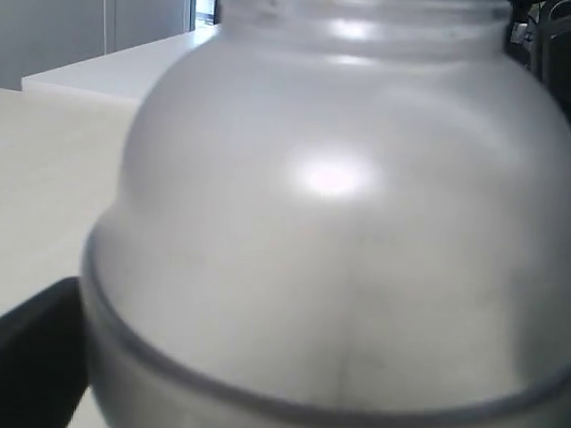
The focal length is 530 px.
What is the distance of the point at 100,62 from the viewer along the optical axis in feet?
2.78

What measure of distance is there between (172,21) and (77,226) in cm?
180.7

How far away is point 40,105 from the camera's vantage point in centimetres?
66.4

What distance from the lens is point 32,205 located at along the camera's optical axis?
16.70 inches

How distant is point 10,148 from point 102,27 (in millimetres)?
1180

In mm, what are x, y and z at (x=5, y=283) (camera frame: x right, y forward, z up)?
(-169, 333, -42)

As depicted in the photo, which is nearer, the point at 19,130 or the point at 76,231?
the point at 76,231

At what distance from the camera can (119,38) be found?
1.68 meters

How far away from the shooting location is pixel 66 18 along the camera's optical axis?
1.40 m

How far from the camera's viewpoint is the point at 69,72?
2.533 ft

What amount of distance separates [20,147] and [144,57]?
43.6 cm

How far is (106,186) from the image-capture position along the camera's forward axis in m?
0.47

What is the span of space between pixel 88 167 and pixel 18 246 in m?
0.15

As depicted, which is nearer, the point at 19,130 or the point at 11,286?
the point at 11,286

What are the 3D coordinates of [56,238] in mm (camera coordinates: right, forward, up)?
(-161, 383, -17)

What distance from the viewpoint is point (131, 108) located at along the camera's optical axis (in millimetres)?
684

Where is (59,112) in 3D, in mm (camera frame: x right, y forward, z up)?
(-272, 644, 124)

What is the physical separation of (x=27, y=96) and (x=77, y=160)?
246mm

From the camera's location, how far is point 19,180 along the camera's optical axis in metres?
0.46

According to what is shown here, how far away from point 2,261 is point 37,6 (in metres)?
1.15
